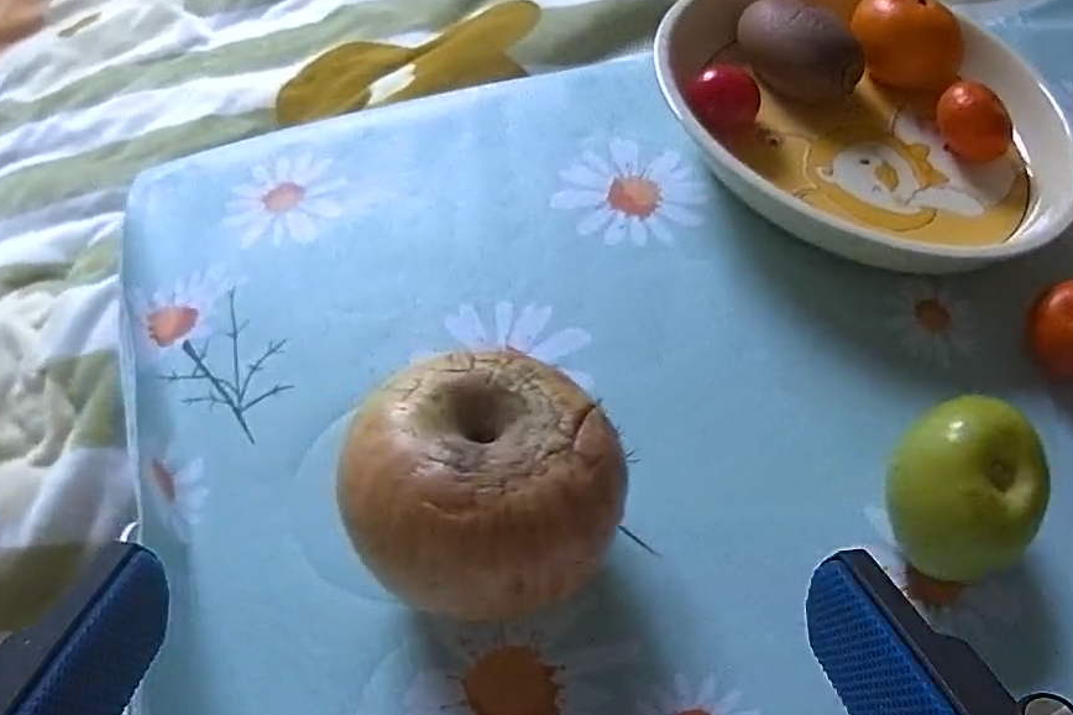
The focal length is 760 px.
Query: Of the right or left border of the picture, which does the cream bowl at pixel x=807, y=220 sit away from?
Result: left
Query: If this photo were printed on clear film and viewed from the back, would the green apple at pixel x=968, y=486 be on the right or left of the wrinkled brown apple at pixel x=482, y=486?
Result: left
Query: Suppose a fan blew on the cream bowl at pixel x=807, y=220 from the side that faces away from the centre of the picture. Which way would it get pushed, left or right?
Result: left
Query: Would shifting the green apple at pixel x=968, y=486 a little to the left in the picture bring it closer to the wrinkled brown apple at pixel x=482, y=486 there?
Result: yes
